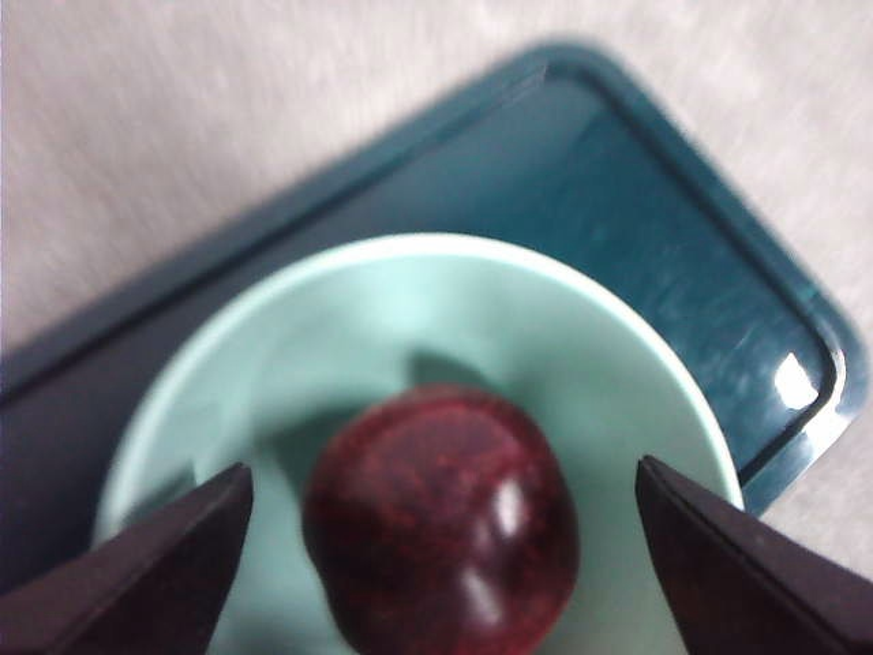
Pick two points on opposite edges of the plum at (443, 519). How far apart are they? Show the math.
Physical size ≈ 5.6 cm
Edges: (304, 519), (576, 519)
Size in the image = 576 - 304 = 272 px
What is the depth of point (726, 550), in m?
0.09
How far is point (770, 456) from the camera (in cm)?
18.9
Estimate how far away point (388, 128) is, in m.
0.20
